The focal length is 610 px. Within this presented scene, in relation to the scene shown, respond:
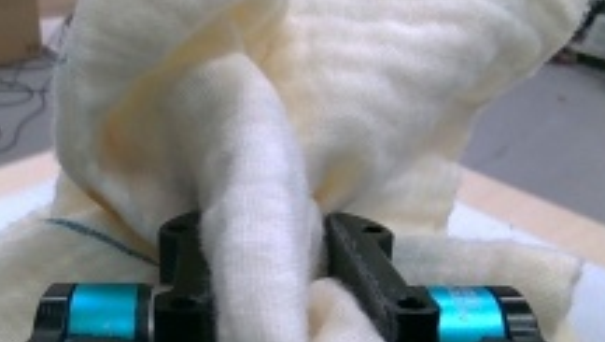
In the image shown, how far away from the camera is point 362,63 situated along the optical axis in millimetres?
140

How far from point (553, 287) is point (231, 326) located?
7.0cm

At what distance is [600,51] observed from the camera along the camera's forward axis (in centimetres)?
326.8

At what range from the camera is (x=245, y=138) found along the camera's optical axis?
3.92 inches

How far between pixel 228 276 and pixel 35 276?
2.10 inches

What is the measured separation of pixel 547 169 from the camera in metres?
2.177

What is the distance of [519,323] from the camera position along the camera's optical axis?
0.280 ft

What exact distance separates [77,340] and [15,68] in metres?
2.509

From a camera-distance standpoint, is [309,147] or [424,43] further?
[424,43]

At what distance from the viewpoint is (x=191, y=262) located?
0.091 m

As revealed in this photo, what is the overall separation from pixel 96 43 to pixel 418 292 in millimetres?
71

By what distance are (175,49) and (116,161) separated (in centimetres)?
2.6

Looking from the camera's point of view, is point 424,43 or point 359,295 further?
point 424,43

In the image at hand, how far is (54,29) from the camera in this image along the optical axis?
99.64 inches

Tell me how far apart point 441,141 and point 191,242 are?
0.086m

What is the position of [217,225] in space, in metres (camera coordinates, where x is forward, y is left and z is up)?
(0.091, 0.013, -0.008)

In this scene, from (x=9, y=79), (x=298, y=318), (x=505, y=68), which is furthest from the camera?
(x=9, y=79)

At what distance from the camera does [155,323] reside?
3.11 inches

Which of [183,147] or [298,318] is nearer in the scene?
[298,318]

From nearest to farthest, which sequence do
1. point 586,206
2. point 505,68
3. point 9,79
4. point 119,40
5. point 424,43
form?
point 119,40, point 424,43, point 505,68, point 586,206, point 9,79

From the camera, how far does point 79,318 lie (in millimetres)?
79

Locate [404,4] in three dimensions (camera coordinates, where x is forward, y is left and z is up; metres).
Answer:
(0.152, -0.023, 0.038)

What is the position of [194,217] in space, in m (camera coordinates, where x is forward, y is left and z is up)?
(0.109, 0.020, -0.008)
